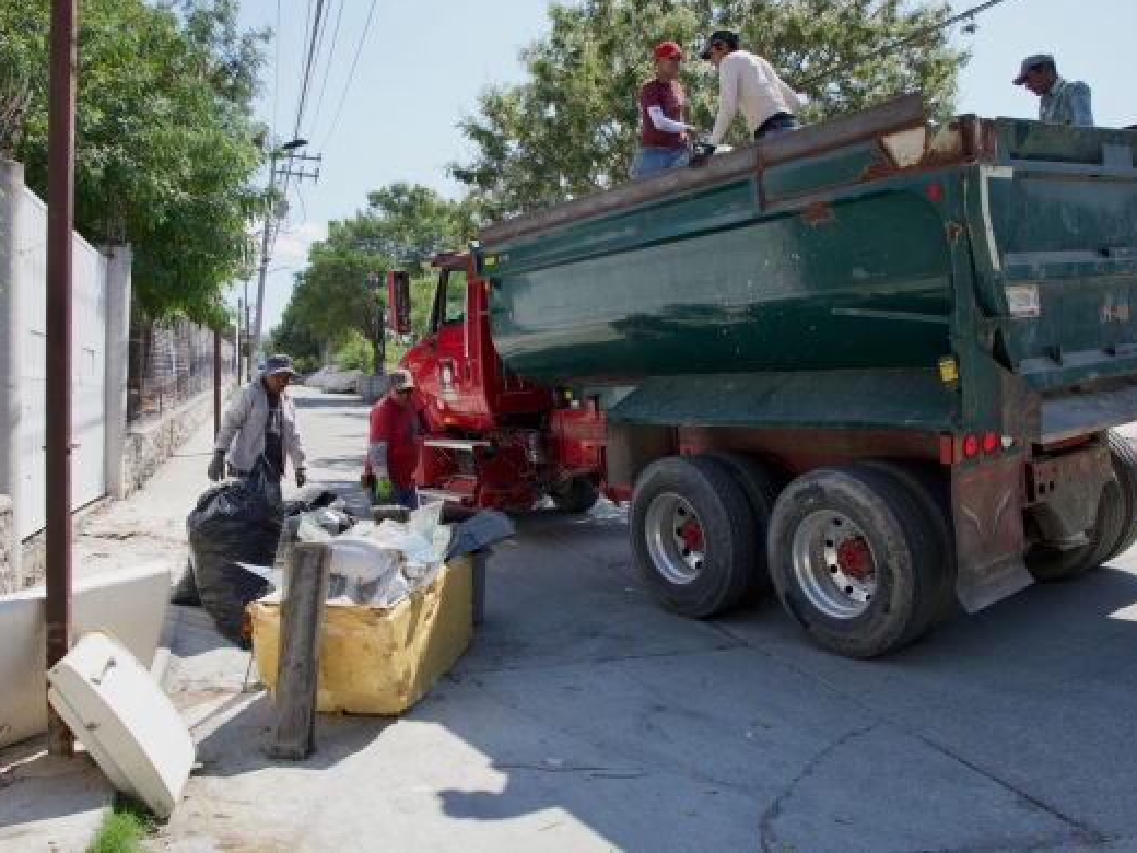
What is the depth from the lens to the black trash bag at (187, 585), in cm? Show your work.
Edges: (187, 558), (197, 606)
Physical span across the line of sight: about 30.6 cm
Span in pixels = sqrt((197 - 187)^2 + (606 - 558)^2) = 49 px
Focal length: about 990 px
Depth = focal length * physical span / span in pixels = 990 * 30.6 / 49 = 618.2 cm
